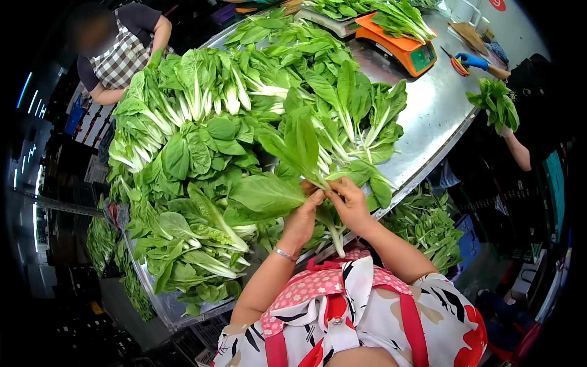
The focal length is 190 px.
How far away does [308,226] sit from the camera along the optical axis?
360mm

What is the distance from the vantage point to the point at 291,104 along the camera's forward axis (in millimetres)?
421

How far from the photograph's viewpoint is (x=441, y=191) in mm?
1116

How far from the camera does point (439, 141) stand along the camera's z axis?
17.27 inches

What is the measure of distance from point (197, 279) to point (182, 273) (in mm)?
39

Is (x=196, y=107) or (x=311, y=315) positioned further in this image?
(x=196, y=107)

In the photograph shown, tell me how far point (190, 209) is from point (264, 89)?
13.50 inches

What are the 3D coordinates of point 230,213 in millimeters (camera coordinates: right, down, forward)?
(-111, 50, 316)

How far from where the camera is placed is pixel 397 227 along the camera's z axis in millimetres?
648

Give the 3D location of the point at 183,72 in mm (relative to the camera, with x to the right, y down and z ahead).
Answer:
(-265, -273, 337)

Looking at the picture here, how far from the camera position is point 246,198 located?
28.2 centimetres

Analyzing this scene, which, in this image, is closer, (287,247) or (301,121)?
(301,121)

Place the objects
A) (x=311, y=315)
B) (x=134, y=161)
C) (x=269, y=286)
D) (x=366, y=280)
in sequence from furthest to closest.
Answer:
(x=134, y=161)
(x=269, y=286)
(x=366, y=280)
(x=311, y=315)

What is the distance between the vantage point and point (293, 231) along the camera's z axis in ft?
1.123

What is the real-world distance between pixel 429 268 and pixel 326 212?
27.2 cm

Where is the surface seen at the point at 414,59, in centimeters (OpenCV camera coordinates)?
(41.2, -42.8, 43.4)

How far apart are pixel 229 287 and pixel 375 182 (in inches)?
19.31

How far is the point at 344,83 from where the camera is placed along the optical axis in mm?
427

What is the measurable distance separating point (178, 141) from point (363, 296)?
0.459 m

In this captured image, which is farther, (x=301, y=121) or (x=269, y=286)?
(x=269, y=286)

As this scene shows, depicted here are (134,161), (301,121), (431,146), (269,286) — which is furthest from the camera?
(431,146)

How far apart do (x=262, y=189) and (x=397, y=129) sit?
15.41 inches

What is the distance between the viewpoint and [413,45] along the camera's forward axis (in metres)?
0.394
